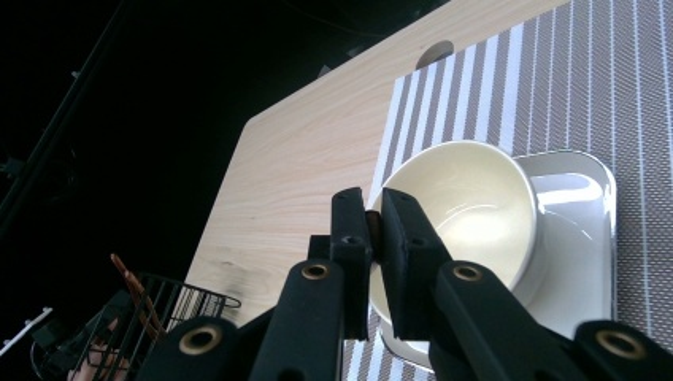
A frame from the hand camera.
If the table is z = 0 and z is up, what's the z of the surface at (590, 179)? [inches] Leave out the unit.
0.0

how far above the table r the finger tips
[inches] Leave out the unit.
6.2

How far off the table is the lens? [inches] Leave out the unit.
9.0

